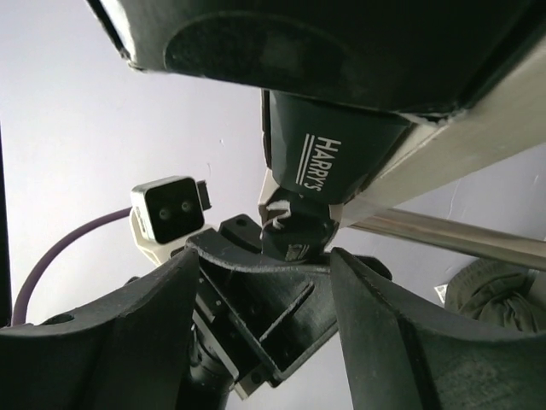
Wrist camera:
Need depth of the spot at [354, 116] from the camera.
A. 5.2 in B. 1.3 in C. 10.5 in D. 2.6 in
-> D
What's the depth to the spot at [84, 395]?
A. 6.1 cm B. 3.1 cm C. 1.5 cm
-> A
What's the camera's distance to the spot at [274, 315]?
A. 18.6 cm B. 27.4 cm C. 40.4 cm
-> A
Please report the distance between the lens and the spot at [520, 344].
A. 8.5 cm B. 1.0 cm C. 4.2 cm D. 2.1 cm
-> C
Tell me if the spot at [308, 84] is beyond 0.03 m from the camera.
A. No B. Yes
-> B
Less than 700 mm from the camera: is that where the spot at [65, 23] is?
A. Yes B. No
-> A
